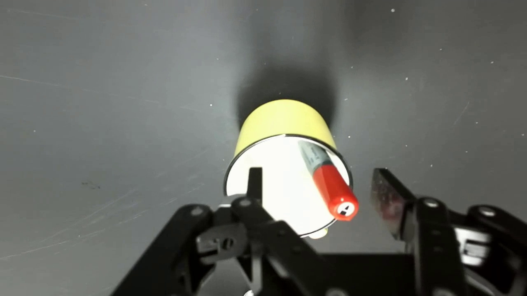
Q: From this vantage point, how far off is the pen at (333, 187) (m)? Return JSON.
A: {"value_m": 0.175}
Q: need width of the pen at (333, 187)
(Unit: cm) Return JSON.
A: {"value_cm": 1.7}
